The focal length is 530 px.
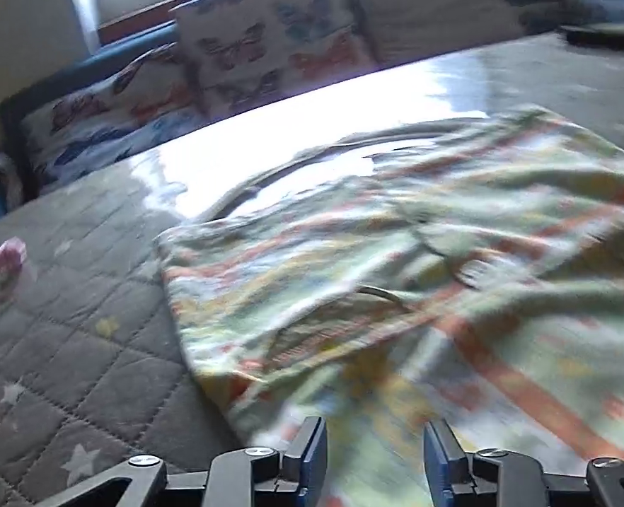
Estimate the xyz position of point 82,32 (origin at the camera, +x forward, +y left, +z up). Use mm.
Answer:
(1731, 881, 843)

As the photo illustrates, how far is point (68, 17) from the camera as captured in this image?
168.9 cm

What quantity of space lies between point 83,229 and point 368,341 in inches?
13.65

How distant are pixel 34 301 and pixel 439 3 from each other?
1821mm

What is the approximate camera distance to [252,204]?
41.3 cm

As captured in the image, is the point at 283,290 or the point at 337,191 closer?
the point at 283,290

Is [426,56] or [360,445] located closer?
[360,445]

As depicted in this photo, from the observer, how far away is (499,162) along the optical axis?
373 millimetres

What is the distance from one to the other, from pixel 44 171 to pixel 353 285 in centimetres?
159.5

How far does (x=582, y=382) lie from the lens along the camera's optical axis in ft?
0.574

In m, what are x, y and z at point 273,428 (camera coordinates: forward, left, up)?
(0.203, 0.017, -0.070)

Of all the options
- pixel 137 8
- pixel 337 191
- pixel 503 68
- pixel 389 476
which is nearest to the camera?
pixel 389 476

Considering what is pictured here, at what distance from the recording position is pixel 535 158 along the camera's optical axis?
362 mm

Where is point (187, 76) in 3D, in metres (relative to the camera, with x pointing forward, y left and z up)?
(1.721, 0.440, 0.613)

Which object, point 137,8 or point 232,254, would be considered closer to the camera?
point 232,254

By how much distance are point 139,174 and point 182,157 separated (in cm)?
5.0

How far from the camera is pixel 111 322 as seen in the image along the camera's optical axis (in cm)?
32.3

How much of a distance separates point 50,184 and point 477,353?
5.293 feet

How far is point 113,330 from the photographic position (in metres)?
0.315

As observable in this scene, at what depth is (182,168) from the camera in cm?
51.9

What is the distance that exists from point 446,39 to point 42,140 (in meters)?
1.474

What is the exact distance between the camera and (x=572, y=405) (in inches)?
6.63

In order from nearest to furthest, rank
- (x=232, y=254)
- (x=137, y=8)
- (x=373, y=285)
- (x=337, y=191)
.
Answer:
1. (x=373, y=285)
2. (x=232, y=254)
3. (x=337, y=191)
4. (x=137, y=8)
